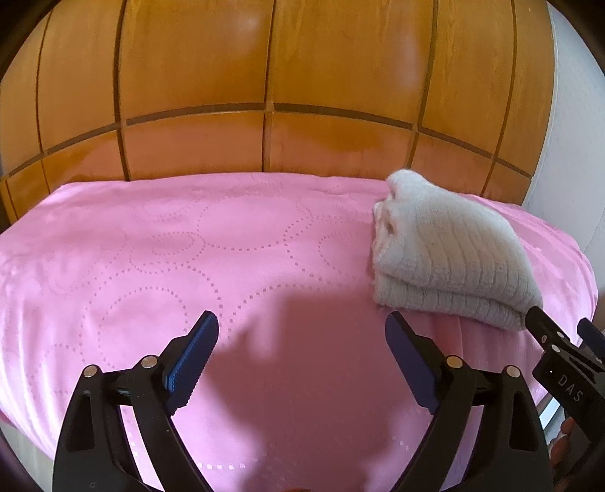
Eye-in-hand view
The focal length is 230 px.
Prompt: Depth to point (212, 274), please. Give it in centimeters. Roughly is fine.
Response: 22 cm.

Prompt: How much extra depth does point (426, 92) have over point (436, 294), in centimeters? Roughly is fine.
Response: 25 cm.

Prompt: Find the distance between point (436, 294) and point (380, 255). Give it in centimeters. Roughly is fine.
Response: 7 cm.

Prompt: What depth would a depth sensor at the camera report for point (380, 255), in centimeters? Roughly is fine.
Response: 19 cm.

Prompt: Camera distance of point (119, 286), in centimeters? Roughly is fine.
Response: 19 cm.

